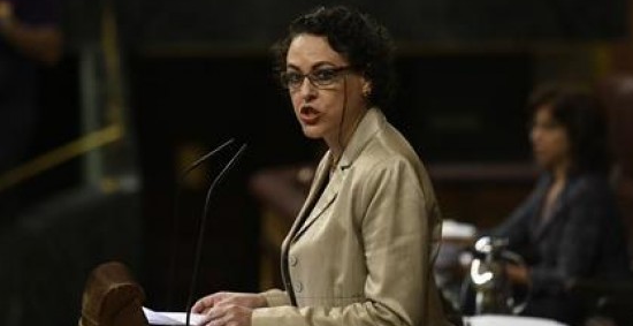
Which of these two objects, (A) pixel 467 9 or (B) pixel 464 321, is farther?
(A) pixel 467 9

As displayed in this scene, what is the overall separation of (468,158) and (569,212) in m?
6.82

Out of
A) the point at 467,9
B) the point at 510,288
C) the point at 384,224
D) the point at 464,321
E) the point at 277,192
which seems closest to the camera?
the point at 384,224

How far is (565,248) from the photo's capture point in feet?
37.9

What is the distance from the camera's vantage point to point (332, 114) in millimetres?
6403

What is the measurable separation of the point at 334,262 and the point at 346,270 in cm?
3

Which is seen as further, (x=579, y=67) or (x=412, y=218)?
(x=579, y=67)

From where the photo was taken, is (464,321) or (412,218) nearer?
(412,218)

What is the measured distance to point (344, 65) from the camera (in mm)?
6360

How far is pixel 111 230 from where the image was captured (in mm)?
15341

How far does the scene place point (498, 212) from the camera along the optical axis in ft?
50.8

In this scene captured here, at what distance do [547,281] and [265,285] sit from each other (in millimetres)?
4650

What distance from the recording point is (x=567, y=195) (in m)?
11.7

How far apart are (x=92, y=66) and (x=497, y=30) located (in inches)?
96.9

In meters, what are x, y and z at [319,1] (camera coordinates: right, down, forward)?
(0.01, -0.66, 17.16)

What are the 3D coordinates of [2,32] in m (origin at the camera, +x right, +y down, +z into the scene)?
(-0.98, -0.41, 13.05)

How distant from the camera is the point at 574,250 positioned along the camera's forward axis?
1152 cm

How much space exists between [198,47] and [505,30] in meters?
1.30

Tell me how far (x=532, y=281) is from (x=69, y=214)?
416 centimetres

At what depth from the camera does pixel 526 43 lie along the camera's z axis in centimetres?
1758

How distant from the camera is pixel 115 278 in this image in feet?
21.4

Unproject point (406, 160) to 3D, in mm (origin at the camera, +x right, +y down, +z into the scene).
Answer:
(137, -3, 6356)

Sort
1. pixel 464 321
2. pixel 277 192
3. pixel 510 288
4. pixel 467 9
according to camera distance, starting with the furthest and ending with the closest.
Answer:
pixel 467 9, pixel 277 192, pixel 510 288, pixel 464 321
